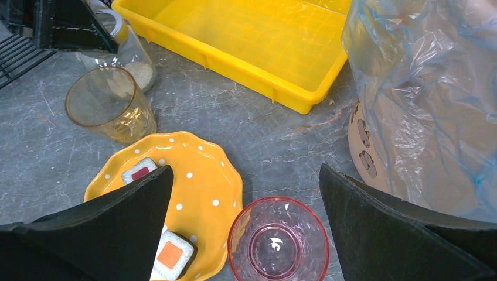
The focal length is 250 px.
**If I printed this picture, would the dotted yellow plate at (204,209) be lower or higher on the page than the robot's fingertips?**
lower

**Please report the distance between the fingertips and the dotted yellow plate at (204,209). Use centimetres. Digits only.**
17.6

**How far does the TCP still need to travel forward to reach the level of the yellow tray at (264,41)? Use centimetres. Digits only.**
32.1

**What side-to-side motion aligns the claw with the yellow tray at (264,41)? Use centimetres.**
3.2 right

